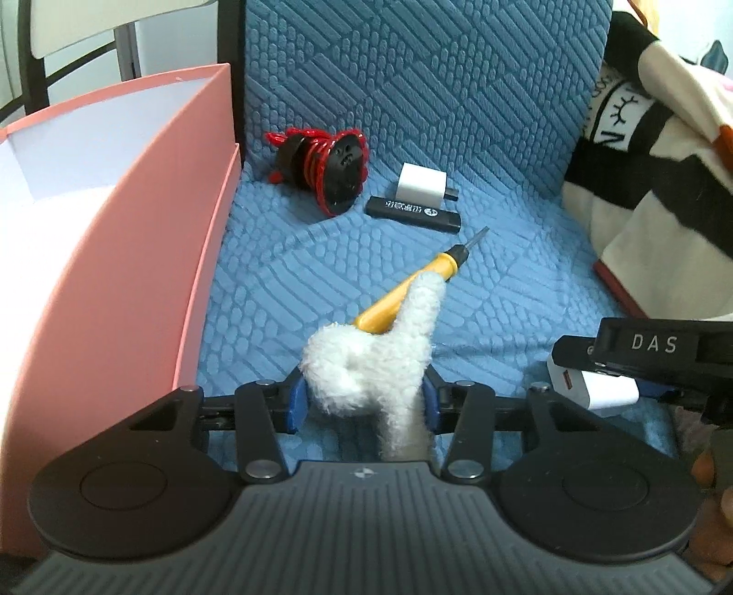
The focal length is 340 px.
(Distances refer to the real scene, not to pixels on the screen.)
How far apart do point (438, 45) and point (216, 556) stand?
35.0 centimetres

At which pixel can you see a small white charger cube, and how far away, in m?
(420, 183), 0.297 m

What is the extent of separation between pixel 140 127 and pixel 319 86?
0.182 m

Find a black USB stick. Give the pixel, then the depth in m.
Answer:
(412,212), 0.293 m

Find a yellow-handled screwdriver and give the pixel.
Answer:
[386,309]

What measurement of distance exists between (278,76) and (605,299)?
1.168ft

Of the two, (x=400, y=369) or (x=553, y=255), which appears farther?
(x=553, y=255)

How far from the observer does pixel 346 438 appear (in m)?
0.169

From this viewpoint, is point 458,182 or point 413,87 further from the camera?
point 458,182

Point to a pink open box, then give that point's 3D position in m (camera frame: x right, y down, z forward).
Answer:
(137, 257), at (-0.092, -0.012, 0.116)

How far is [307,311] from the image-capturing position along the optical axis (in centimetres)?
22.1

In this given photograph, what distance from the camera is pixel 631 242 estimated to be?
243mm

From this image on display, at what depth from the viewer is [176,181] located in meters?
0.156

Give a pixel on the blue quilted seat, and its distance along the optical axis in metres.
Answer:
(284, 283), 0.235 metres

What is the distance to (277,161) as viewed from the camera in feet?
0.967

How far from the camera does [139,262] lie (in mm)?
118

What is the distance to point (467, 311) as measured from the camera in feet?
0.774

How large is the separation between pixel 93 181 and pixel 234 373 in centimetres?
30.5

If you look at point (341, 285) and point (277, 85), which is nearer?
point (341, 285)

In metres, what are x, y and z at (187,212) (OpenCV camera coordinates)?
(-0.104, -0.043, 0.177)

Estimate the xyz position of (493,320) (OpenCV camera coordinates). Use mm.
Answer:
(89, 23, 232)

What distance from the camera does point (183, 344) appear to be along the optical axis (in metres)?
0.159
